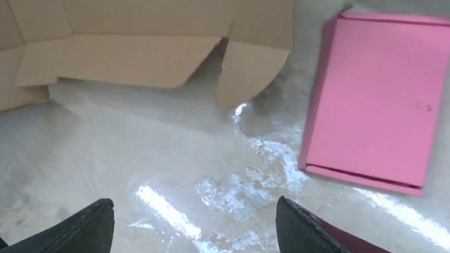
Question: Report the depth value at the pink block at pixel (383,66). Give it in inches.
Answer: Approx. 10in

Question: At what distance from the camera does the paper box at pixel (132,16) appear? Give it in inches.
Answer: Approx. 12in

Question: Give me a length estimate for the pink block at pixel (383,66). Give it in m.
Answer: Approx. 0.13m

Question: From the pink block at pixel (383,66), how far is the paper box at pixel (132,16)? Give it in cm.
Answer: Approx. 21cm

